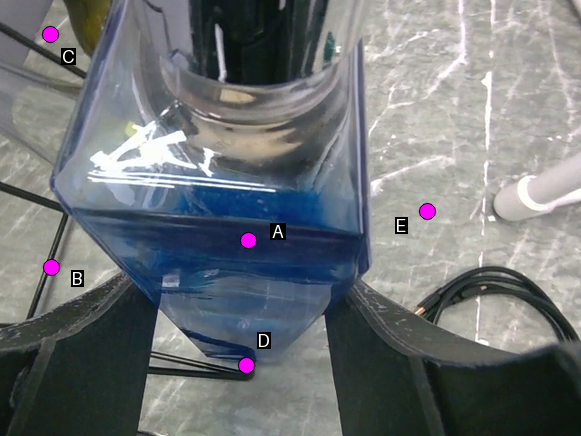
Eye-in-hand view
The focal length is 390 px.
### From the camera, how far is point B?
34.4 centimeters.

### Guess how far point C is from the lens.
41.3 centimeters.

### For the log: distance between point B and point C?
26.3 centimeters.

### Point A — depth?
6.9 centimeters.

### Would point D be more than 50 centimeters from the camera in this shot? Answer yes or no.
No.

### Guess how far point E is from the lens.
40.1 centimeters.

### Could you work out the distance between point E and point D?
22.9 centimeters.

